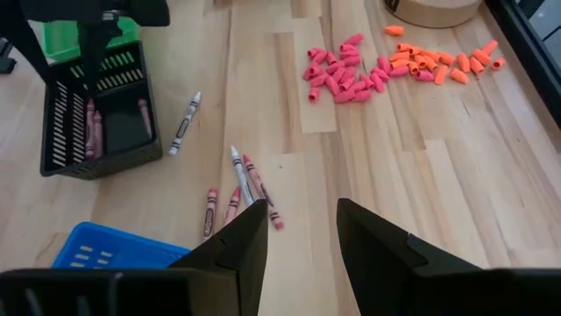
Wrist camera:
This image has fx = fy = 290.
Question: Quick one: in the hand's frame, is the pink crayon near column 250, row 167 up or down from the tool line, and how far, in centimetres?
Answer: 6.3 down

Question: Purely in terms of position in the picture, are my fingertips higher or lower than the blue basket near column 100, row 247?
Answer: higher

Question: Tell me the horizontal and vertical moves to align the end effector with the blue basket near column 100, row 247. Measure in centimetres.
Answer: 17.2 left, 10.8 down

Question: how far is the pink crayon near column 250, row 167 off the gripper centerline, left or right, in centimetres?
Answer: 4.2 left

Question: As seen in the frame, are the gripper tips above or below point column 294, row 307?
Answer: above

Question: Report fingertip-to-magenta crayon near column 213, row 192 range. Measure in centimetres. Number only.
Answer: 20.8

